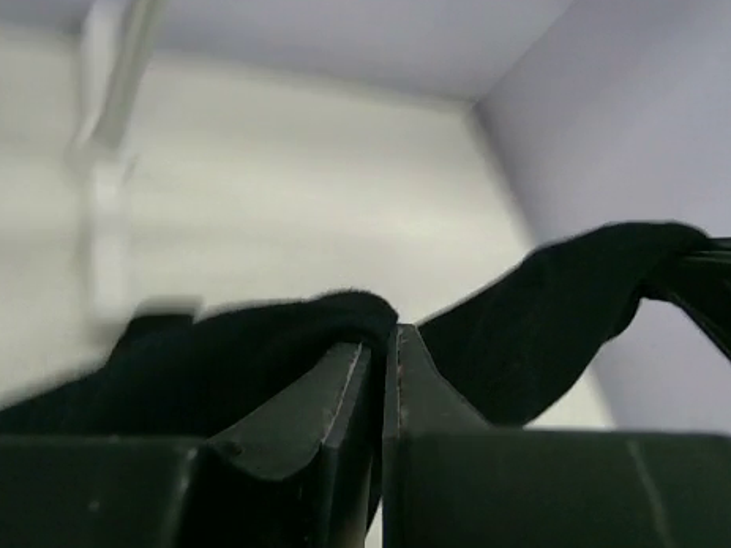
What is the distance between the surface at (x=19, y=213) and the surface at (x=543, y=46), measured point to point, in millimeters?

751 millimeters

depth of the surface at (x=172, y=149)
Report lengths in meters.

0.670 meters

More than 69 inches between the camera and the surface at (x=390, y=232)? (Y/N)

N

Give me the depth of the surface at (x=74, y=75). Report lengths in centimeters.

65.0 centimeters

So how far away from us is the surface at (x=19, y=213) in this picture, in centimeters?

55.2 centimeters

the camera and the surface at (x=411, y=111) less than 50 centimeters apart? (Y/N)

N

